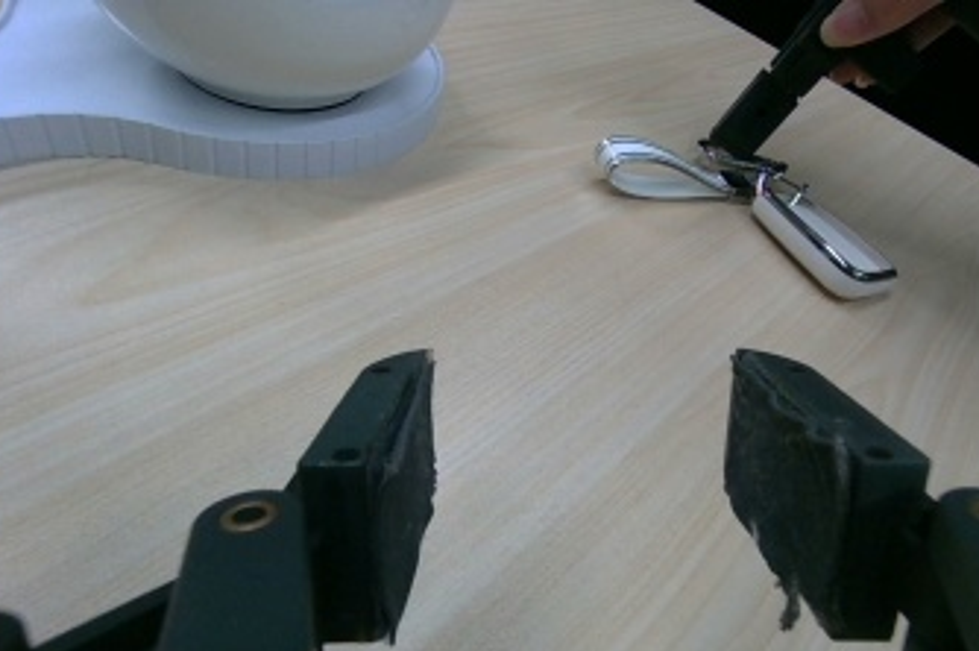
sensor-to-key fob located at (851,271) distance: 275 millimeters
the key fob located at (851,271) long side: 72 millimeters
